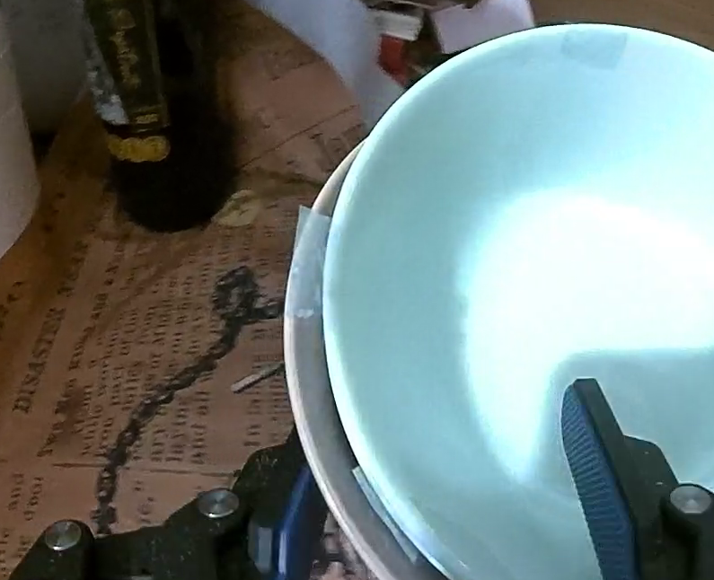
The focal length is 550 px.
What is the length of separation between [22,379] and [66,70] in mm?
185

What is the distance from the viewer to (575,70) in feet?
0.42

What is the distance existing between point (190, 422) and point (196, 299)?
2.74 inches

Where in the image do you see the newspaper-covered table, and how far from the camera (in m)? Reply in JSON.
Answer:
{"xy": [34, 355], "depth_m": 0.244}

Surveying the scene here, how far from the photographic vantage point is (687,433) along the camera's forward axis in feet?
0.42

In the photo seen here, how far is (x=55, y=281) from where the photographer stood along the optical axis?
0.27 m

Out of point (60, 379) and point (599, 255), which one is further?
point (60, 379)

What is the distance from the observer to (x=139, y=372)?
0.758ft

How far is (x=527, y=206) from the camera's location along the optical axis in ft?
0.49

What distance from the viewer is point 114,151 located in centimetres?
27.0

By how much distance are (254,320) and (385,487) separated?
184 millimetres

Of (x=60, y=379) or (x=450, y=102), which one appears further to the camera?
(x=60, y=379)

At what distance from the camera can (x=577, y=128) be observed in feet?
0.46

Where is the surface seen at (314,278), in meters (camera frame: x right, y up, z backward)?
(-0.008, 0.002, -0.104)

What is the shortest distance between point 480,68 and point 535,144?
30 mm

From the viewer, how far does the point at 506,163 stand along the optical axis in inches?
5.56

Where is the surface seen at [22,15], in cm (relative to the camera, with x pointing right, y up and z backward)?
(-20.3, 15.0, -25.0)

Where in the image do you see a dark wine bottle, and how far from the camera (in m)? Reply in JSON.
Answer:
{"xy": [142, 4], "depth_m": 0.209}

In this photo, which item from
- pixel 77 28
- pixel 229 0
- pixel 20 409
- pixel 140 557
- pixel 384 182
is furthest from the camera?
pixel 77 28
